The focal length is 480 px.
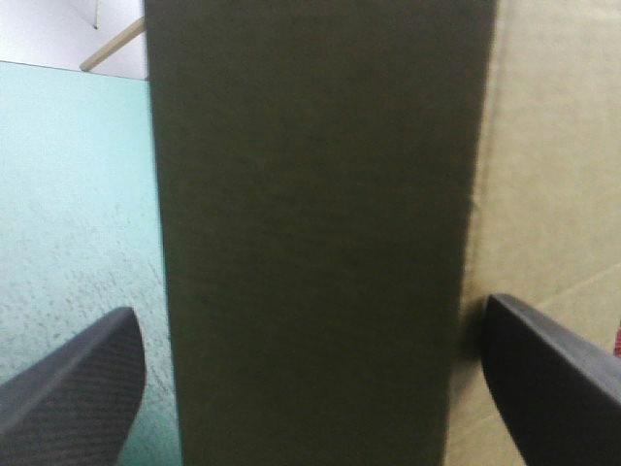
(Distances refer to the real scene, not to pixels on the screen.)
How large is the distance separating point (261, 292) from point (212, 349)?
1.24 inches

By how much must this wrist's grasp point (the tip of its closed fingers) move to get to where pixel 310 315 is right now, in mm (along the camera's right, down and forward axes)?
(0, -3, 9)

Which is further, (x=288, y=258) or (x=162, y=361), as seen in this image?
(x=162, y=361)

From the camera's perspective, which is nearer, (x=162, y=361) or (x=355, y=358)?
(x=355, y=358)

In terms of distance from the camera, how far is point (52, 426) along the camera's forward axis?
8.1cm

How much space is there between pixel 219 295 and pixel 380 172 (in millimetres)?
65

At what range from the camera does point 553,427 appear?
0.09 metres

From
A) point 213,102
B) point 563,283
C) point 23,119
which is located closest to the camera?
point 213,102

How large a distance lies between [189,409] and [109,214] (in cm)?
37.8

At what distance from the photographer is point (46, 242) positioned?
430 mm

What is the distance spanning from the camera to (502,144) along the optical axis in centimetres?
10.4

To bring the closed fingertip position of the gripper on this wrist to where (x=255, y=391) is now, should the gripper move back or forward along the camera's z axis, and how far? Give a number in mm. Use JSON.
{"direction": "forward", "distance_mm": 28}

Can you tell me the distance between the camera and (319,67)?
0.11 metres

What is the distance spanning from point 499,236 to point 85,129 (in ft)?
1.79

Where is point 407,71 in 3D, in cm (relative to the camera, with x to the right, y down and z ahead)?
(2.1, -2.9, 10.1)

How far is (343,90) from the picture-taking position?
0.11 metres

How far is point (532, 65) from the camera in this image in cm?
10.3

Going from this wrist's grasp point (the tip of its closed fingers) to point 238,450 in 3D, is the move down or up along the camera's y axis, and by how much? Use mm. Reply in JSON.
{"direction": "down", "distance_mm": 49}

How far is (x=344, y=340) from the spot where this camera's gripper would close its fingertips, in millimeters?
11

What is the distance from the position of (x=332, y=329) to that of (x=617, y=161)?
106 millimetres

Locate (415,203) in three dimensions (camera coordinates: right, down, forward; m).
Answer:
(0.024, -0.001, 0.107)

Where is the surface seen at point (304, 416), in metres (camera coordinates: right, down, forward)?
(-0.001, 0.061, 0.141)

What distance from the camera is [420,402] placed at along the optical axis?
0.12 meters

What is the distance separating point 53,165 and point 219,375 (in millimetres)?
419

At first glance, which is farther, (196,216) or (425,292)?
(196,216)

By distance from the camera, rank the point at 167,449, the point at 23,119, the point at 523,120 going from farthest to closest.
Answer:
the point at 23,119, the point at 167,449, the point at 523,120

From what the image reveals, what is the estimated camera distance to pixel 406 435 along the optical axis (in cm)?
12.5
